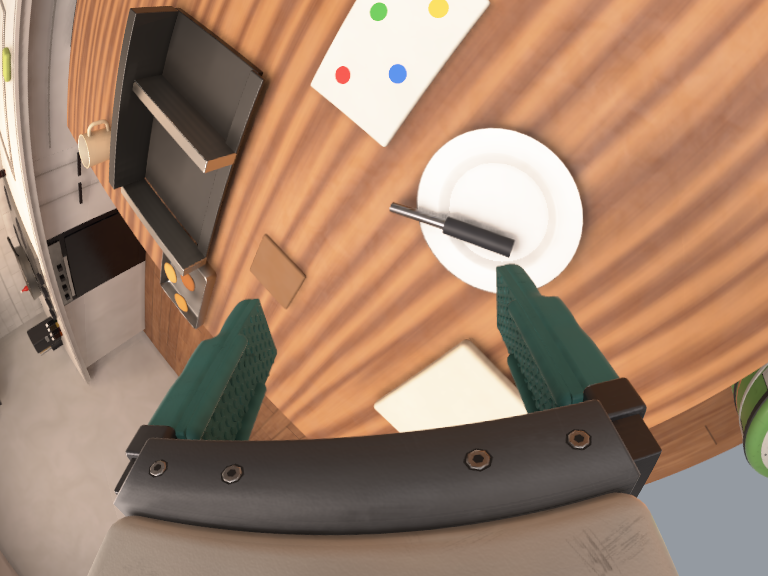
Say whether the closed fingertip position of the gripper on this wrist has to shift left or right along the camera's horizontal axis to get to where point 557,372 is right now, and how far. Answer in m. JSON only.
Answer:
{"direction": "right", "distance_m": 0.044}

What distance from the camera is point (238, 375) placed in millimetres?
120

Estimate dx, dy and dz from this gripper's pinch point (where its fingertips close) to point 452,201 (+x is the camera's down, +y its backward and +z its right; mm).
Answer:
(-103, -246, 76)

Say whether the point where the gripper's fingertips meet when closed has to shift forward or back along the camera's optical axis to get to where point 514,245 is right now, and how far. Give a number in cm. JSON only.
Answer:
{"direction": "forward", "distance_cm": 23.2}

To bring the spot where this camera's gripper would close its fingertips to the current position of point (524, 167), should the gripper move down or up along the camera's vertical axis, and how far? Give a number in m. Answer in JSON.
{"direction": "up", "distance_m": 0.126}

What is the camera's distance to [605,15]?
0.235 metres

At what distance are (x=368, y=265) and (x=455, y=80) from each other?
0.864 feet

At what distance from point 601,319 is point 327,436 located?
0.638m

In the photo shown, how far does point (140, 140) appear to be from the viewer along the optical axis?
618 millimetres

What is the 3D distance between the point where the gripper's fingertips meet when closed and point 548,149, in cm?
26.3

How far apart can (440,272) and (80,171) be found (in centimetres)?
213.5

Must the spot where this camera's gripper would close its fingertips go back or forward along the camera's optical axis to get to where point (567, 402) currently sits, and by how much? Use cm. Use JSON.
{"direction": "back", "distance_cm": 7.5}

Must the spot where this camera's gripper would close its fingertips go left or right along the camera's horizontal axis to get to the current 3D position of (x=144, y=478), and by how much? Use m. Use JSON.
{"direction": "left", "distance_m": 0.045}

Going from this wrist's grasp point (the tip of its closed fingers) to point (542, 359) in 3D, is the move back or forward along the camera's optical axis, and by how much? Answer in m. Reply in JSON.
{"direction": "back", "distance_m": 0.061}

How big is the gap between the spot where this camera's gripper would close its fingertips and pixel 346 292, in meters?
0.406

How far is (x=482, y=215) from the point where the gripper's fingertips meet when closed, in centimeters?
27.3

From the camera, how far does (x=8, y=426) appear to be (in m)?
2.272

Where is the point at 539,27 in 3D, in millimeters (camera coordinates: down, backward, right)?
(-238, -272, 142)

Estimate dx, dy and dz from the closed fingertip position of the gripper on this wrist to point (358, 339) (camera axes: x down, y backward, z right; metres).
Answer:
(0.070, -0.437, -0.038)

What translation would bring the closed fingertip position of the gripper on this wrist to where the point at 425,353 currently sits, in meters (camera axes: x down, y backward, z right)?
(0.082, -0.377, 0.060)
